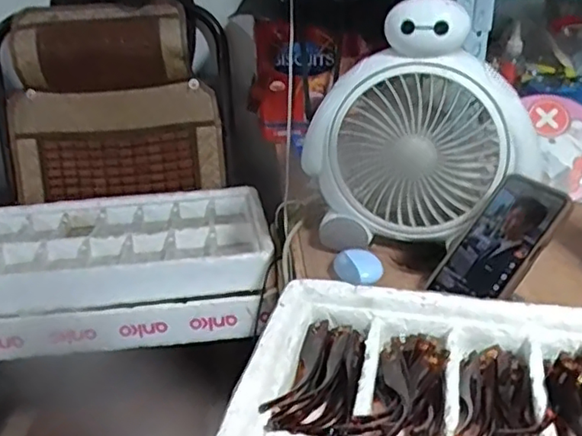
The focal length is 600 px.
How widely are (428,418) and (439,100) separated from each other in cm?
35.8

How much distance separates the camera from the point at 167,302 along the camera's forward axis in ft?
2.640

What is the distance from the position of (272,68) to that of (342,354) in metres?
0.665

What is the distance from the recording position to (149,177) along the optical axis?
1.229 m

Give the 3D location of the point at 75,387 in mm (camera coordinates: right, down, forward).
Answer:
(-435, 342, 1202)

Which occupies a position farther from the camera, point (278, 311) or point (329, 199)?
point (329, 199)

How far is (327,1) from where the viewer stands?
1.037 meters

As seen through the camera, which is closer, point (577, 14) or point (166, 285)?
point (166, 285)

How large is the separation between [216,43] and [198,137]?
0.632ft

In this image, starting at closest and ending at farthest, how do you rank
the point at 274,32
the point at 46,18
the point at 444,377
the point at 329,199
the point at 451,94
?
the point at 444,377, the point at 451,94, the point at 329,199, the point at 274,32, the point at 46,18

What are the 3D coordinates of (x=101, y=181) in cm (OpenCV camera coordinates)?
(-38.8, -7.4, 121.9)

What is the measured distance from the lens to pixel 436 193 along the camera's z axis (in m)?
0.685

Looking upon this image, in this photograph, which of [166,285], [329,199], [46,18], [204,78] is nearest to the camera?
[329,199]

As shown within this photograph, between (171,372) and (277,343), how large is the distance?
0.653 m

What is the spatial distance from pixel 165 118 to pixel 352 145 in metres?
0.629

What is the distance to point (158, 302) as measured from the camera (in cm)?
80.2

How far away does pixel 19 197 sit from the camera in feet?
3.963

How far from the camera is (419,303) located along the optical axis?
21.40 inches

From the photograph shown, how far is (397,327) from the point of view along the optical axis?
547mm

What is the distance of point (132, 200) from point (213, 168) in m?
0.194

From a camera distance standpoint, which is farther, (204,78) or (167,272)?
(204,78)

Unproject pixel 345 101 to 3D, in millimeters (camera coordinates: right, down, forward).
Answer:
(62, -133, 678)

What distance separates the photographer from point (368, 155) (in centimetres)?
70.7
